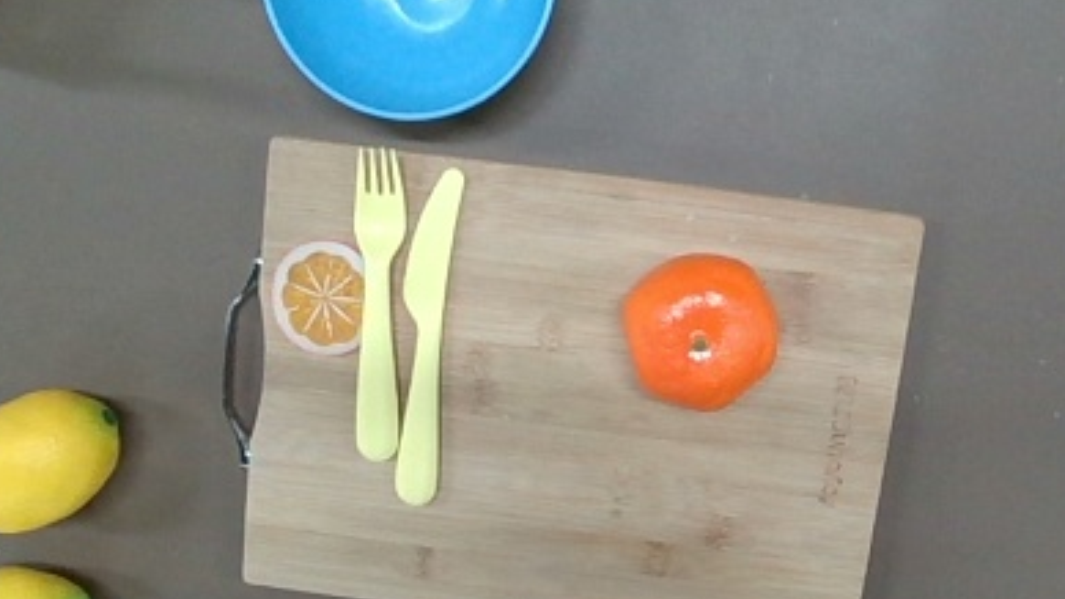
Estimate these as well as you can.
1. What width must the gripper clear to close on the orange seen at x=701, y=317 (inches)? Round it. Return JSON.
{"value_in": 3}
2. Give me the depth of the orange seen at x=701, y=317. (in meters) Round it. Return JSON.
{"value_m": 0.48}
